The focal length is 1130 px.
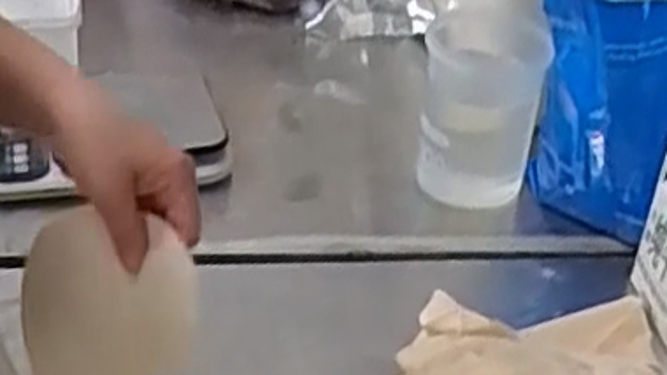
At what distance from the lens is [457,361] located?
69.7 centimetres

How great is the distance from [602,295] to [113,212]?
1.205 ft

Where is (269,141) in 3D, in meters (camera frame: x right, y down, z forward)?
(-0.057, -0.041, 1.010)

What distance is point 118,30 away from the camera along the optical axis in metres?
1.174

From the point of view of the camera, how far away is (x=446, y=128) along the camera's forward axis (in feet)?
2.924

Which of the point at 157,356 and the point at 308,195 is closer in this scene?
the point at 157,356

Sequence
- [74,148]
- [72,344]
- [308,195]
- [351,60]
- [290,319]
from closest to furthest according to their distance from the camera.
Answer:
[74,148] < [72,344] < [290,319] < [308,195] < [351,60]

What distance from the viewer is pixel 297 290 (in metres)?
0.846

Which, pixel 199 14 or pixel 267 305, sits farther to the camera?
pixel 199 14

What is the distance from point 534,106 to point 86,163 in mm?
368

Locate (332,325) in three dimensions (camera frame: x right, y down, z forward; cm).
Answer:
(-0.1, 10.0, 82.2)

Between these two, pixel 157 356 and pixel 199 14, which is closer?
pixel 157 356

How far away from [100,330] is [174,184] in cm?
11.7

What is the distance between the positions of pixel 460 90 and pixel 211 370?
0.293m

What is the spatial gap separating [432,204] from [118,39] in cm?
42.9

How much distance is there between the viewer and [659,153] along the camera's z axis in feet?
2.701

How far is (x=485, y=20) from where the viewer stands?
3.098 feet

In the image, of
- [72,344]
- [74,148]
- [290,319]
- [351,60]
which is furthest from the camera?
[351,60]

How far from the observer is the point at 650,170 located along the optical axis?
2.724 feet

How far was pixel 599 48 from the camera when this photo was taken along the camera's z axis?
79.9 centimetres

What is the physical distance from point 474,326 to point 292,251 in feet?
0.597

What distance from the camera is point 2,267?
2.704ft

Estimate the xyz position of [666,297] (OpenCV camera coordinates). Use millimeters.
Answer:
(234, 77, 793)
